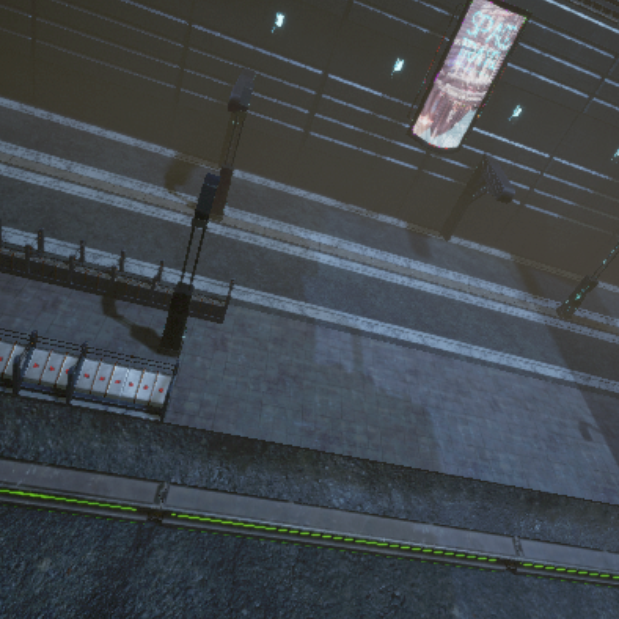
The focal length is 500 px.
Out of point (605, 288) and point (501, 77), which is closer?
point (501, 77)

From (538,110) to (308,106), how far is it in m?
10.9

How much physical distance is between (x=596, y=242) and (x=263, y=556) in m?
24.1

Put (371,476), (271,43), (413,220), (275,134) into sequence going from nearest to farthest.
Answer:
(371,476), (271,43), (275,134), (413,220)

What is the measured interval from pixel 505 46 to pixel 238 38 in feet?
38.1

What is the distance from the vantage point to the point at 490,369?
19619 millimetres

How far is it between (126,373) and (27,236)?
22.7 feet

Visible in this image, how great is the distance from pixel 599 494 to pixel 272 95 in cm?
2020

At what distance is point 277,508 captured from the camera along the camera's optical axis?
13.6 metres

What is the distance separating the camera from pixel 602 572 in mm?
15102

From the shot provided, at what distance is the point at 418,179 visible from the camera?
80.9ft

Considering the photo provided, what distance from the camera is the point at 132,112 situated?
23133 mm

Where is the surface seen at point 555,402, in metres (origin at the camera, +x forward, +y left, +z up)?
(19.38, -9.65, -3.57)

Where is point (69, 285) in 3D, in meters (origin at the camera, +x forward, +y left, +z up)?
(16.09, 7.28, 0.85)

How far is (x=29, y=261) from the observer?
15.5 meters

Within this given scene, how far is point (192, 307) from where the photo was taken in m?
16.6

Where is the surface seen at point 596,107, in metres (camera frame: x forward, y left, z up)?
(21.76, -13.52, 9.51)

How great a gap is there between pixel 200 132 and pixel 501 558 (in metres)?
20.8

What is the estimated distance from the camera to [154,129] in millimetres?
23649

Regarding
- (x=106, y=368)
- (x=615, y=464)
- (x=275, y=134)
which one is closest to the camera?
(x=106, y=368)

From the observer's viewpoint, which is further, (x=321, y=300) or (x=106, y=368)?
(x=321, y=300)

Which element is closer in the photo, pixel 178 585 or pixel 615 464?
pixel 178 585

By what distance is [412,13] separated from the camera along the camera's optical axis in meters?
19.5
